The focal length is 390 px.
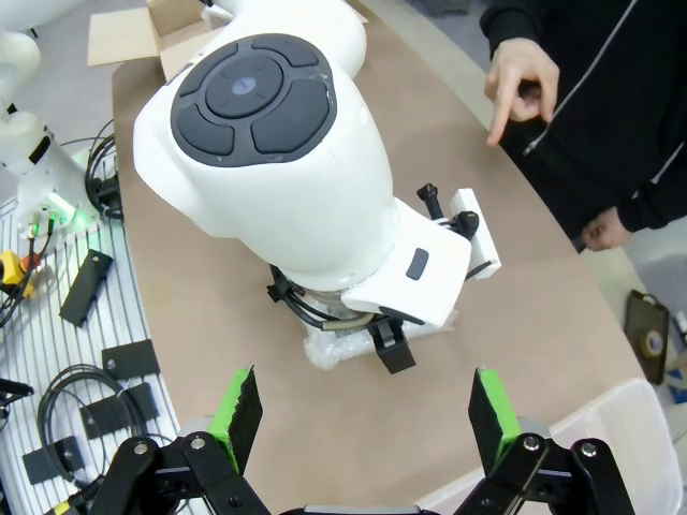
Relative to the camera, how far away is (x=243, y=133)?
0.133 meters

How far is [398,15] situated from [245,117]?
254.6 centimetres

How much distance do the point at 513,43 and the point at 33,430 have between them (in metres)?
1.005

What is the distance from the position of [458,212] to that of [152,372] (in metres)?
0.530

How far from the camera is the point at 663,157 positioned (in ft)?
1.450

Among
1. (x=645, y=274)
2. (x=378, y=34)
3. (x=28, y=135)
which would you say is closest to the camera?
(x=28, y=135)

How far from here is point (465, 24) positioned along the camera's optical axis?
6.945ft

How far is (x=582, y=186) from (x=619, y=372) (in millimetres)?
338

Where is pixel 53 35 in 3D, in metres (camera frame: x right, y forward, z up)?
(-2.530, 2.269, 2.001)

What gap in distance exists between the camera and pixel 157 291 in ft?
1.600

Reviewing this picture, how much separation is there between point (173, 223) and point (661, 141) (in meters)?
0.747

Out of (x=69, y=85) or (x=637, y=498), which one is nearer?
(x=637, y=498)

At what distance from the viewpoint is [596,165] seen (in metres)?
0.540

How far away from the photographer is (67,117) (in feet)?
5.957

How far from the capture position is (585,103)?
50.2 cm

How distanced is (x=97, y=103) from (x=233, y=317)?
7.131ft

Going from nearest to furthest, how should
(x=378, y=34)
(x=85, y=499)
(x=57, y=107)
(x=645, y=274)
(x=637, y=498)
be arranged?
(x=637, y=498), (x=85, y=499), (x=378, y=34), (x=645, y=274), (x=57, y=107)

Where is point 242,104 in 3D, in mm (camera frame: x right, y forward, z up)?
(-38, 134, 60)

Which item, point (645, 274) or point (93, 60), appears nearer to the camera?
point (93, 60)

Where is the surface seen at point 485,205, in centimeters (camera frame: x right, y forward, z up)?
(20.9, 54.4, 8.8)

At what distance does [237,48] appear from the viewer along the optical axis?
142 millimetres

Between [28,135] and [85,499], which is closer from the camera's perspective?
[85,499]

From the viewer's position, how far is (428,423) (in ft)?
1.392
